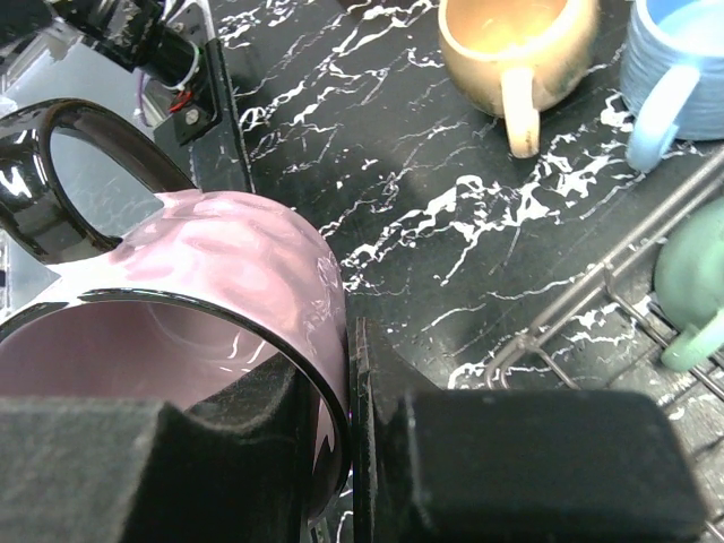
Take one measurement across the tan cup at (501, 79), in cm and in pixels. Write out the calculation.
True span ≈ 8.4 cm
Opposite edges: (451, 79), (580, 79)
Apparent span = 580 - 451 = 129 px
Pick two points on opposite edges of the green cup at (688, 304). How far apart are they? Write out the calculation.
True span ≈ 8.2 cm
Opposite edges: (688, 220), (688, 369)
Apparent span = 369 - 220 = 149 px
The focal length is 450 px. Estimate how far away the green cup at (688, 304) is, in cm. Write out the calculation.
Distance = focal length * true span / apparent span = 450 * 8.2 / 149 = 24.8 cm
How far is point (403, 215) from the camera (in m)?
0.378
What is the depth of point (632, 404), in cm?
3.4
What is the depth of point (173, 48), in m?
0.506
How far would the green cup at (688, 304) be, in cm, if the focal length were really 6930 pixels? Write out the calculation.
Distance = focal length * true span / apparent span = 6930 * 8.2 / 149 = 381.4 cm
